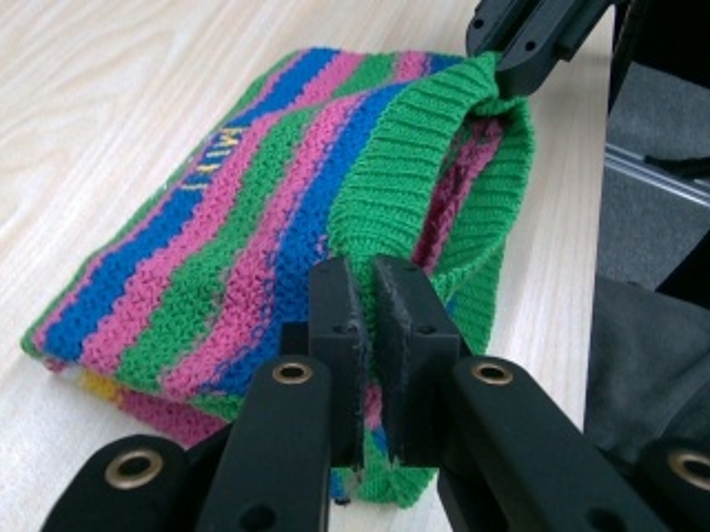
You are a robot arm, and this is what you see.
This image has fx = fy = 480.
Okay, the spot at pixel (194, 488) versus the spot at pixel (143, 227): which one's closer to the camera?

the spot at pixel (194, 488)

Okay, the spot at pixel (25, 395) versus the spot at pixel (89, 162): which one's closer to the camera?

the spot at pixel (25, 395)

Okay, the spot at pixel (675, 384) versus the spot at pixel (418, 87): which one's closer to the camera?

the spot at pixel (418, 87)

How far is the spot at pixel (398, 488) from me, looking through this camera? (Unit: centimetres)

14.5 cm

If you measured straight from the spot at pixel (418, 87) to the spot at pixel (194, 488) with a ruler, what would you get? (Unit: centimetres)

11.7 cm

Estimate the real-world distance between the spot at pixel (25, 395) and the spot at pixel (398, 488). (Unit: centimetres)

12.1 cm

